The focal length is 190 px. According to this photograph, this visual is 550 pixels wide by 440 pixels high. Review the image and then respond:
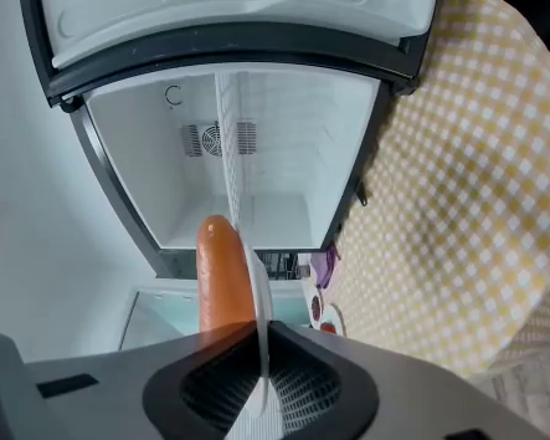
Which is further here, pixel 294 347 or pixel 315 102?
pixel 315 102

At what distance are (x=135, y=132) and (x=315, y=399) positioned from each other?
0.425 m

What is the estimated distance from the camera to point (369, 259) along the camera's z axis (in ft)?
1.014

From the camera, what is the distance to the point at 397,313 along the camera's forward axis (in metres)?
0.224

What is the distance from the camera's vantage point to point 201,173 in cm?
49.8

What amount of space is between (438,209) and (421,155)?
69 millimetres

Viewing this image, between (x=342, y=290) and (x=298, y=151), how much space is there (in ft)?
1.179

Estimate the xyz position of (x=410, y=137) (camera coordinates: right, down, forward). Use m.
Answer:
(0.177, -0.110, 0.208)

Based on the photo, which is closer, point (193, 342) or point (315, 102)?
point (193, 342)

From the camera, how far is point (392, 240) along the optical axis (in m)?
0.251

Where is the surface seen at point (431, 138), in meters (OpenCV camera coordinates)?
(0.181, -0.097, 0.175)

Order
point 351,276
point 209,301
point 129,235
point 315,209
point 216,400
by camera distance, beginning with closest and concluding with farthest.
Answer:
point 216,400 → point 209,301 → point 351,276 → point 315,209 → point 129,235

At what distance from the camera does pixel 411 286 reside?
20.7 cm

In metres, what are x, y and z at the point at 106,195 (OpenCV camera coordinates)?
(-1.238, -0.201, 1.096)

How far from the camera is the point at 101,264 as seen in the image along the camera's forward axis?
1.737 meters

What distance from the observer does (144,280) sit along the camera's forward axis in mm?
1766

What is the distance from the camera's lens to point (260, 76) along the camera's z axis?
344 millimetres

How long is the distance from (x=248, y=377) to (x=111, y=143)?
0.353 m

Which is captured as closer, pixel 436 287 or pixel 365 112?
pixel 436 287

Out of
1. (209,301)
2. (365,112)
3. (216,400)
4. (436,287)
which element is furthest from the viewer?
(365,112)

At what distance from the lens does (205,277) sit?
105 mm

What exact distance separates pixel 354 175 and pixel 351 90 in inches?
5.44

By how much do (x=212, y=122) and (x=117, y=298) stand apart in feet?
7.293
